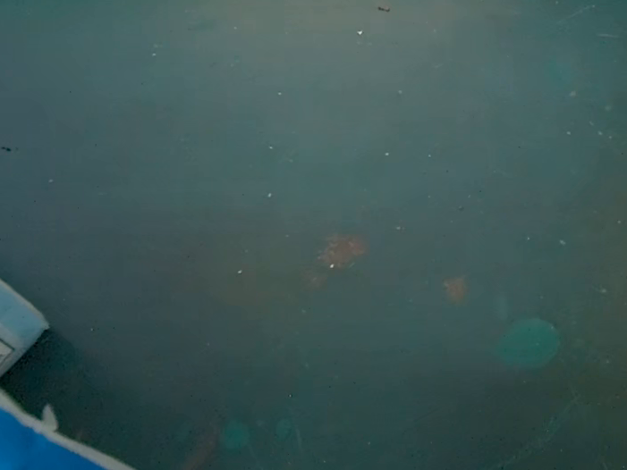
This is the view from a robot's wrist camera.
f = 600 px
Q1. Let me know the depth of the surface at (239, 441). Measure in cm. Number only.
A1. 18.5

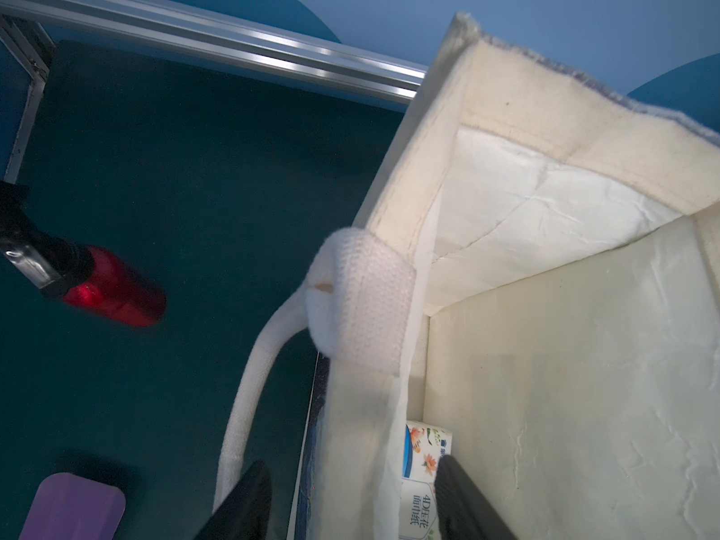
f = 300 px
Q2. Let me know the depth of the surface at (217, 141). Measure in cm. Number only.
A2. 37.7

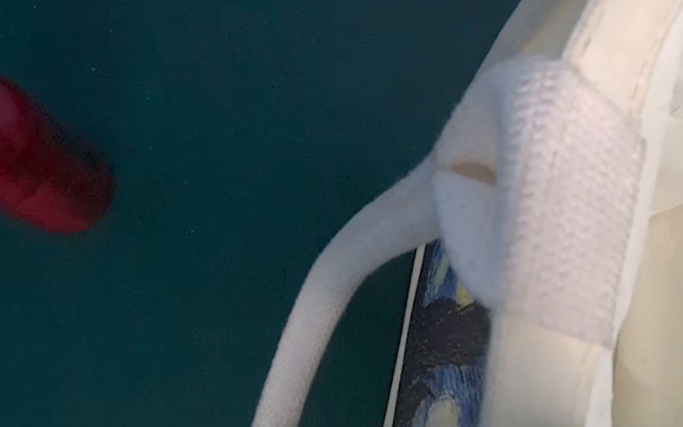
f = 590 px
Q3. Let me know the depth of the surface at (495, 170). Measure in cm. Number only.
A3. 7.4

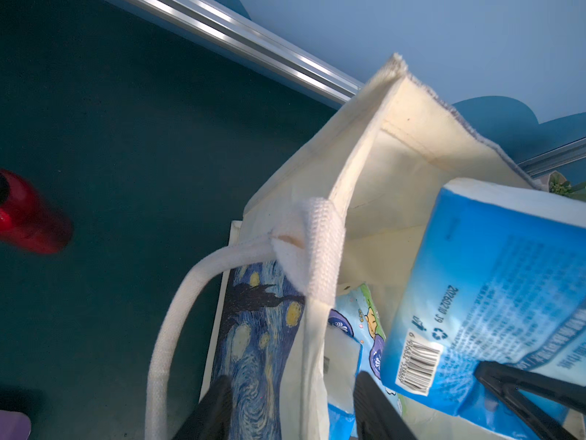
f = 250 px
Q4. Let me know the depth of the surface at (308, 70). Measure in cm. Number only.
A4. 39.7

